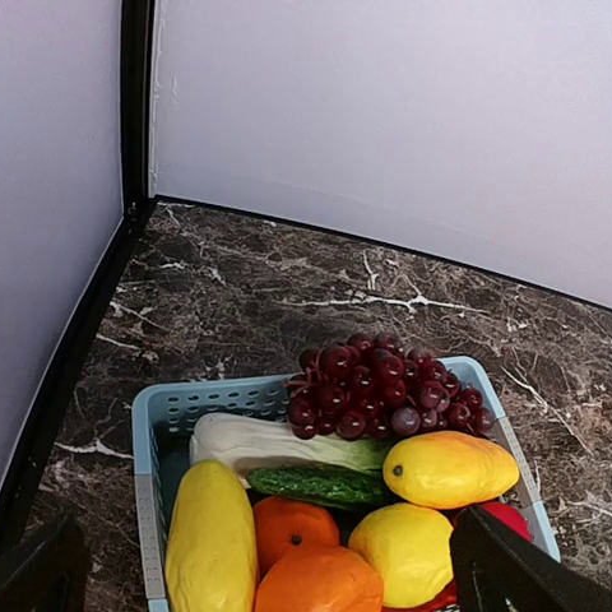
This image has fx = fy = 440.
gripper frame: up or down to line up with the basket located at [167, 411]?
Down.
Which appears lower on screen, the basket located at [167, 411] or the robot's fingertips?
The robot's fingertips.
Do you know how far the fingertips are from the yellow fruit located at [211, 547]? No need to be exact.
146 mm.
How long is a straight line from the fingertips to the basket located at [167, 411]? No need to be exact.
235 mm.
